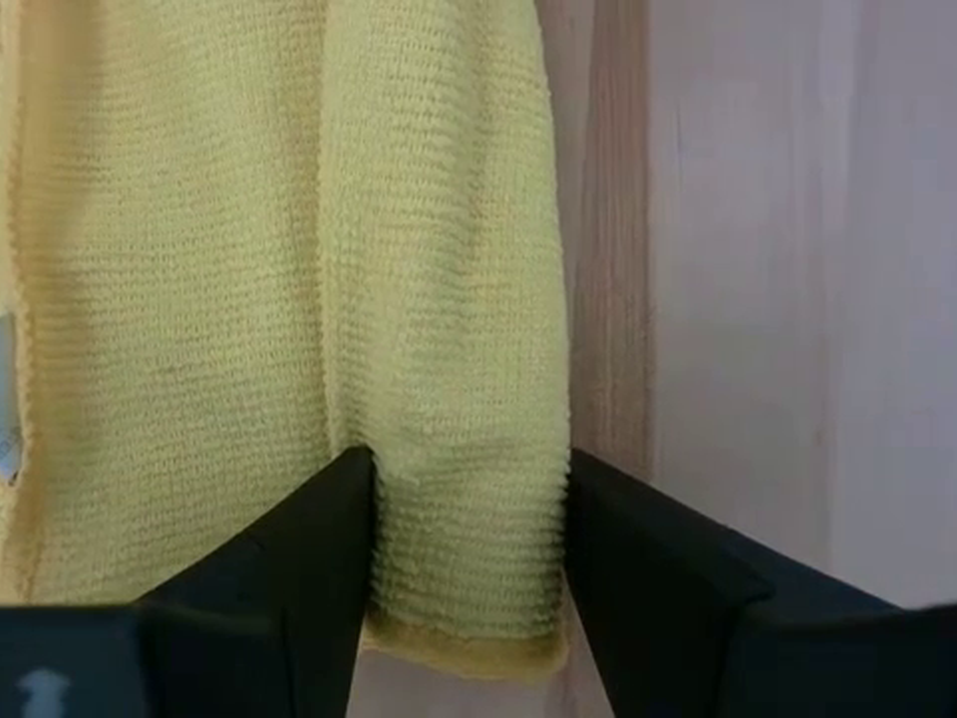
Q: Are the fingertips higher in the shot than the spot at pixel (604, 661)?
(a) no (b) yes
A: b
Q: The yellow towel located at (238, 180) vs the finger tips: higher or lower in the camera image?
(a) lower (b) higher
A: b
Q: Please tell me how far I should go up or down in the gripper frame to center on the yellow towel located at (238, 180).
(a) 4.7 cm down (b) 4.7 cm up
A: b
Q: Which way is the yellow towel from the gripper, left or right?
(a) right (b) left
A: b
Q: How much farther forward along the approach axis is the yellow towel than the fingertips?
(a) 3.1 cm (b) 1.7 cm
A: b
